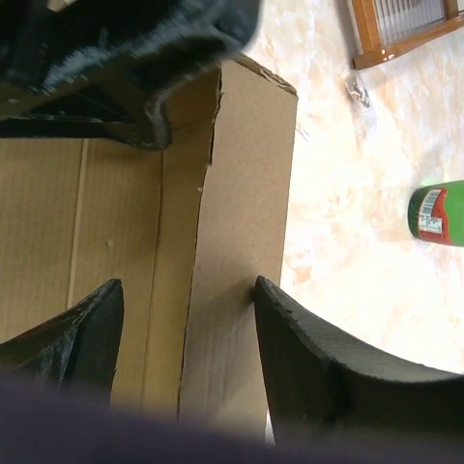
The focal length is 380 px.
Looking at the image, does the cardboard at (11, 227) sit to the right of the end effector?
No.
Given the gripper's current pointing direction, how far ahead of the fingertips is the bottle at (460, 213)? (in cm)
Approx. 16.7 centimetres.
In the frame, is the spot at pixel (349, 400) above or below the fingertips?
Below.
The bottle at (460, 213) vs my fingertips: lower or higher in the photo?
Higher.
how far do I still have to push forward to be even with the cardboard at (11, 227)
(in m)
Approx. 0.038 metres.
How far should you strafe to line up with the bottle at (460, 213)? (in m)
Right: 0.256 metres.
